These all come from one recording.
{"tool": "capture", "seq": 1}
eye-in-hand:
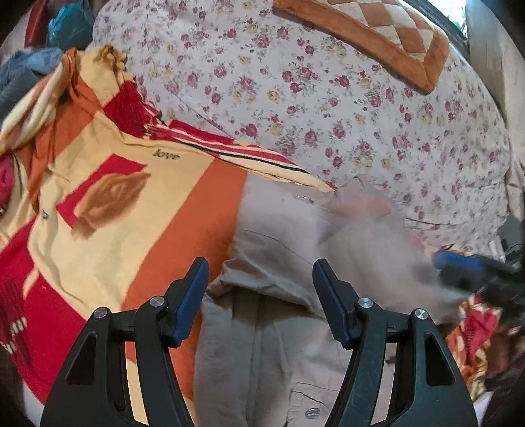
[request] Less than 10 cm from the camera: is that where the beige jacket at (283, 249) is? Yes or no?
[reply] No.
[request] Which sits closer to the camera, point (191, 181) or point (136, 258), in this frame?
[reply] Point (136, 258).
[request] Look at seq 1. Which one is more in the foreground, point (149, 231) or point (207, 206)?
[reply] Point (149, 231).
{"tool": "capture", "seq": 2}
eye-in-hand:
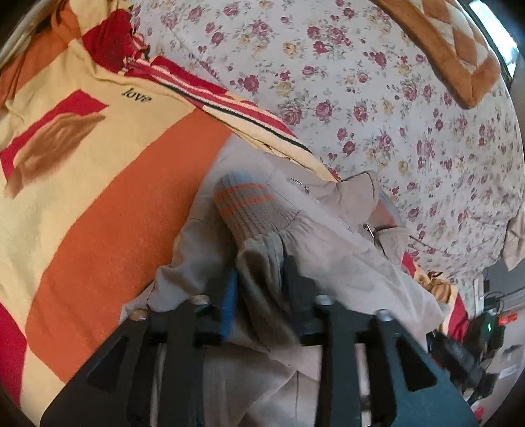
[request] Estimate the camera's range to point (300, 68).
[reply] 23.8 cm.
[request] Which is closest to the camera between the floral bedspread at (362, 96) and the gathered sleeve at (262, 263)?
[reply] The gathered sleeve.
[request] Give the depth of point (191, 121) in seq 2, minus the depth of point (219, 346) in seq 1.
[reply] 8.2 cm.
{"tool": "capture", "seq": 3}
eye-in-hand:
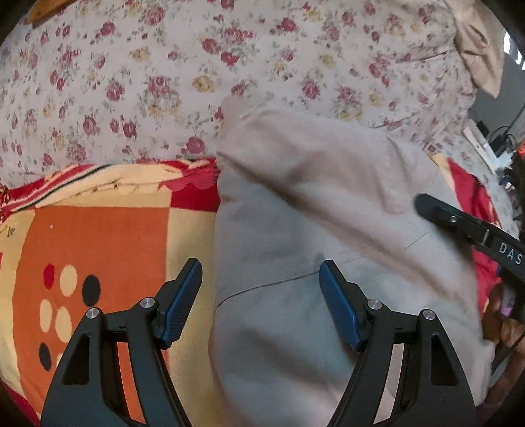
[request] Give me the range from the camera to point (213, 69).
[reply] 20.1 cm.
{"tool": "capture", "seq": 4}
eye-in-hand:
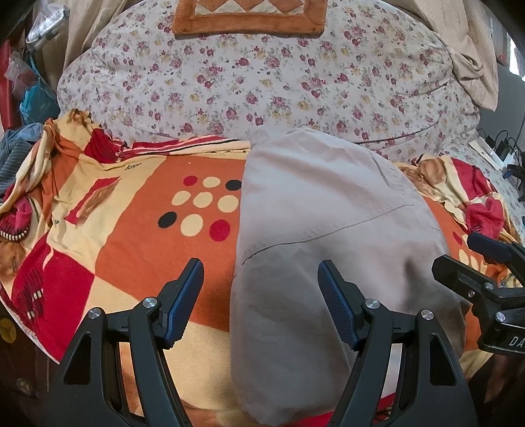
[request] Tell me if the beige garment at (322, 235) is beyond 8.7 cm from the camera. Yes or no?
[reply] Yes.
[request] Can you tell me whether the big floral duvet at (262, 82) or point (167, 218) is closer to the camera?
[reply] Point (167, 218).
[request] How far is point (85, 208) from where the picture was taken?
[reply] 29.1 cm.
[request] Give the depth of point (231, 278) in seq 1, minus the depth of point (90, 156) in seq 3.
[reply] -3.8 cm.
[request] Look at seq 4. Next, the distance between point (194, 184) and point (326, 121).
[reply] 33.4 cm.
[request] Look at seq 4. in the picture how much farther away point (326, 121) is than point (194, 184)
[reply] 9.7 cm.
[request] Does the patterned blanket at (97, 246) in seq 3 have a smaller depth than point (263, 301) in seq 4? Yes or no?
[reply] No.
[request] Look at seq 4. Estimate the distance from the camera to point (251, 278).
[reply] 15.1 cm.
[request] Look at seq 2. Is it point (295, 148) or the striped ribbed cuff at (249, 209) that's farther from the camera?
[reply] Point (295, 148).
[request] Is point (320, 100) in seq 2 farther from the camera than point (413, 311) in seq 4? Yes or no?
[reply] Yes.
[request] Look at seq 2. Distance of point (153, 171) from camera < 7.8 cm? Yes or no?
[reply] No.
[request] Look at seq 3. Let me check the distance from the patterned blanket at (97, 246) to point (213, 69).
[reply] 25.2 cm.
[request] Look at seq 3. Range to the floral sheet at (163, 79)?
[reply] 19.1 cm.
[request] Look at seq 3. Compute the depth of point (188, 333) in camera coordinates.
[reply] 14.7 cm.
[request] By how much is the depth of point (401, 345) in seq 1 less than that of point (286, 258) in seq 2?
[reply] 5.7 cm.
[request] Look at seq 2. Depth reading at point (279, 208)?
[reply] 14.0 cm.
